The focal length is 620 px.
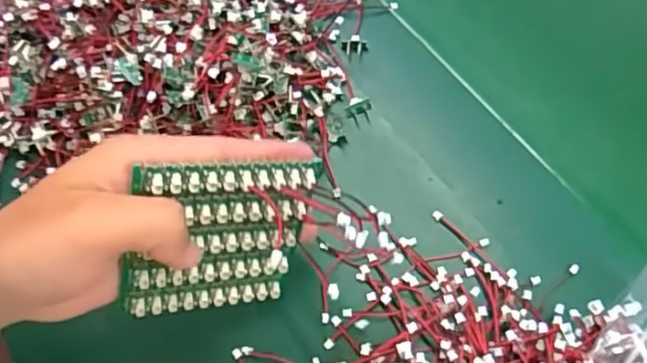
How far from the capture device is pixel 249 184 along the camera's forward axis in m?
0.264

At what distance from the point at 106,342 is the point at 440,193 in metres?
0.197

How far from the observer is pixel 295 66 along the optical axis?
36.4cm

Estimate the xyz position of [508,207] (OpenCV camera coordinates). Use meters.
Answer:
(0.102, 0.014, 0.343)

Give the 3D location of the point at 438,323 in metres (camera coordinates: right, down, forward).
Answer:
(0.058, 0.072, 0.314)

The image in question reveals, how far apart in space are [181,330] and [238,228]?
3.33 inches

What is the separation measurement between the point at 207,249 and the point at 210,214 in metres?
0.020

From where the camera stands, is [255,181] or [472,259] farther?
[472,259]

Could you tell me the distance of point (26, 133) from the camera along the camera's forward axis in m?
0.368

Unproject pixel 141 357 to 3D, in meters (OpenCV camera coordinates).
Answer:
(-0.097, 0.094, 0.330)

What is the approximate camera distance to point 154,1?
348 millimetres

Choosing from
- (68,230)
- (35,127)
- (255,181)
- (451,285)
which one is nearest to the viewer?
(68,230)

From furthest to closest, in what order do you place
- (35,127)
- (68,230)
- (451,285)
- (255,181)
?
(35,127)
(451,285)
(255,181)
(68,230)

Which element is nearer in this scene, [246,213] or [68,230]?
[68,230]

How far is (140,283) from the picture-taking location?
27.6 centimetres

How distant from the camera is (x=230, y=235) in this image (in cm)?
28.3

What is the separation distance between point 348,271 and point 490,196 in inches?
3.53

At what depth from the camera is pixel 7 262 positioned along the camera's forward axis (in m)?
0.231

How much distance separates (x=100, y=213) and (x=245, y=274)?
8.9 centimetres

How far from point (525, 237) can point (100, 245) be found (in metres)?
0.220

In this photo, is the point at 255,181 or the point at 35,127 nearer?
the point at 255,181

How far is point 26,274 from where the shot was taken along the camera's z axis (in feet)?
0.763

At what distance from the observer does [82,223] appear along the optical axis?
0.227 m
